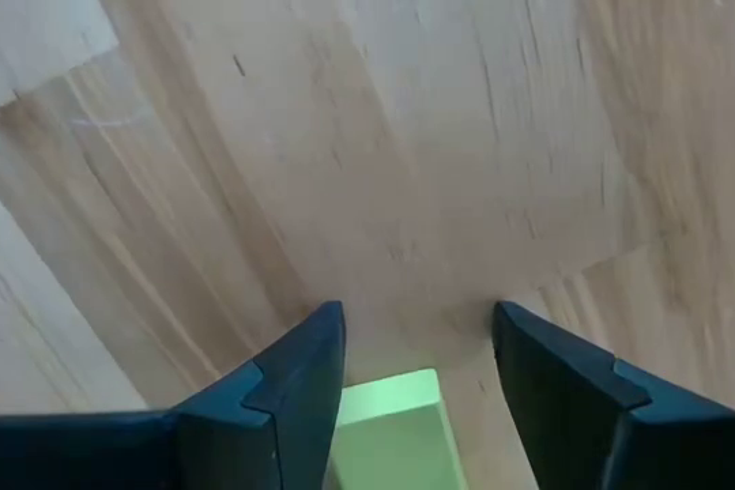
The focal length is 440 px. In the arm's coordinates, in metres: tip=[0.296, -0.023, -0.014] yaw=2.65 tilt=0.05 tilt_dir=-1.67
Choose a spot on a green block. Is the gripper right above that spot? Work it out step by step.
Green block: at (394, 444)
Where the gripper would land: (426, 321)
Gap right in the image ≈ -0.008 m
Gap up in the image ≈ -0.032 m
Image right, in the arm's axes = (cos(yaw), sin(yaw)) = (cos(2.65), sin(2.65)) = (-0.882, 0.472)
Image up, in the arm's axes = (-sin(yaw), cos(yaw)) = (-0.472, -0.882)
Move = gap right · image right + gap up · image up = -0.008 · (-0.882, 0.472) + (-0.032) · (-0.472, -0.882) = (0.022, 0.024) m
Target = tip + move = (0.296, -0.023) + (0.022, 0.024) = (0.318, 0.001) m
Length of the move = √(0.022² + 0.024²) = 0.033 m
Lined up (within 0.02 m)? 0.033 ≥ 0.02, so no
